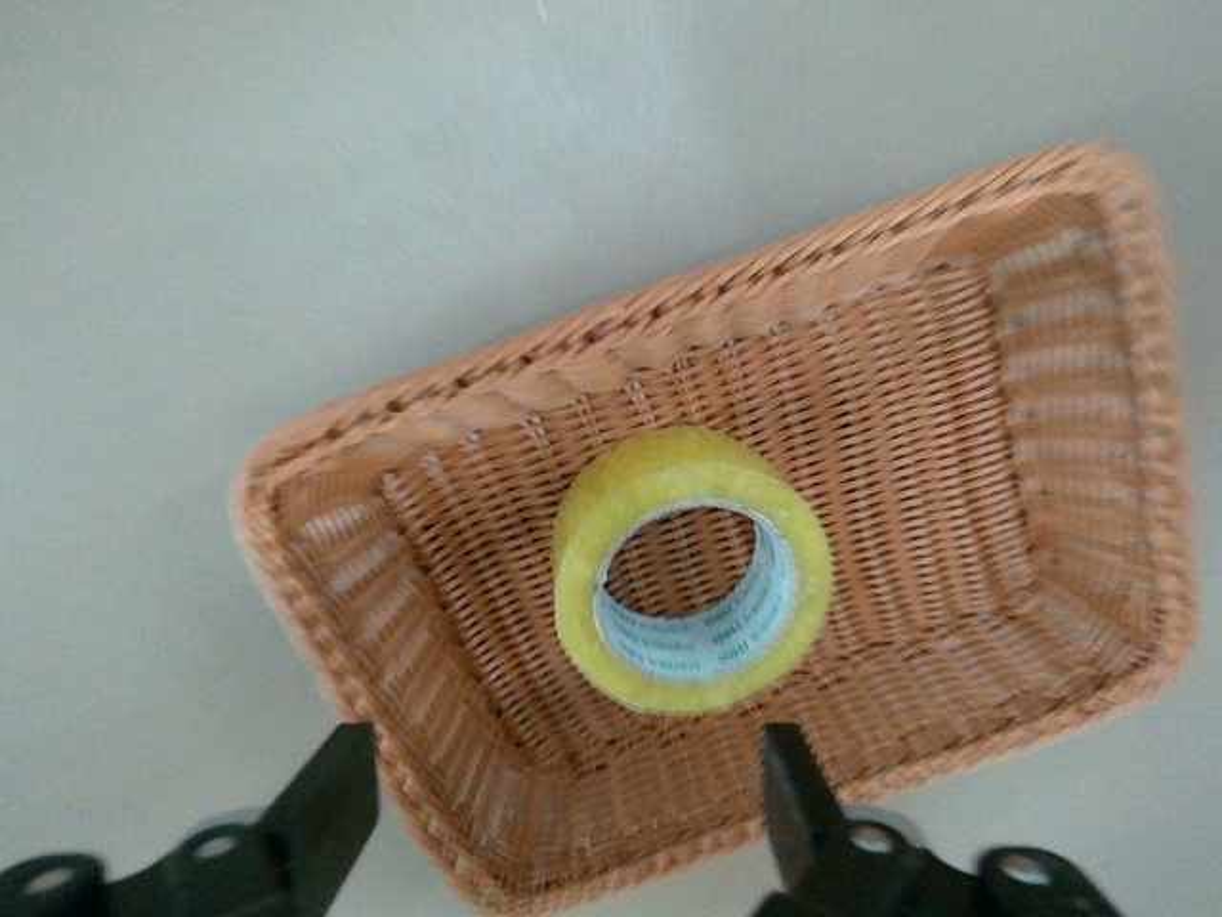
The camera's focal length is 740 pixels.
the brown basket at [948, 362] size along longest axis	33.4 cm
